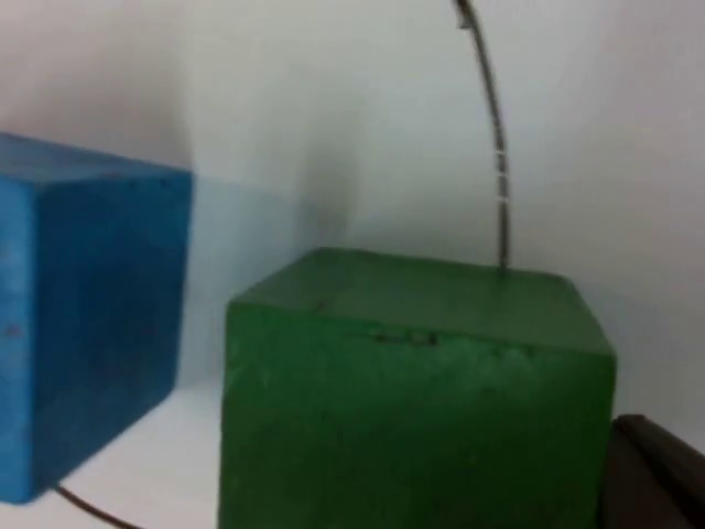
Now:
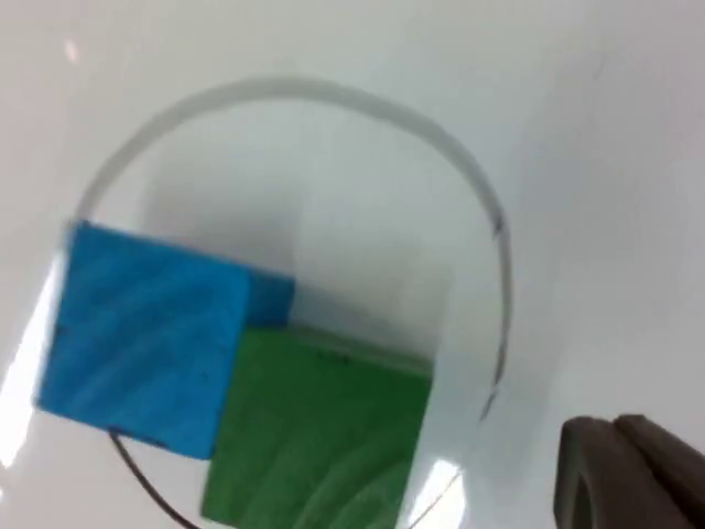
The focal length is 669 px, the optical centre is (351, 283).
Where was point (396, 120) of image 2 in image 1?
out of view
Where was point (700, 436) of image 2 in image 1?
out of view
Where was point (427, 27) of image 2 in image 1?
out of view
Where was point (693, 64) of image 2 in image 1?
out of view
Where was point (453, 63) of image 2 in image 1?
out of view
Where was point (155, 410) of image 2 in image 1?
out of view
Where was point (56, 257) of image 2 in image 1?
out of view
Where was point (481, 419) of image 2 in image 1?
hidden
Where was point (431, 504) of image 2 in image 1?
hidden
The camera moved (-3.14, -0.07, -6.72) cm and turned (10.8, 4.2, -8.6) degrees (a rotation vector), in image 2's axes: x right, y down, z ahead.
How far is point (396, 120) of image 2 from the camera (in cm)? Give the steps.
In image 1: out of view, so can't triangulate
Depth by eye ≈ 21.0 cm
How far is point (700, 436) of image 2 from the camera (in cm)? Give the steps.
In image 1: out of view, so can't triangulate
Depth by eye ≈ 20.1 cm
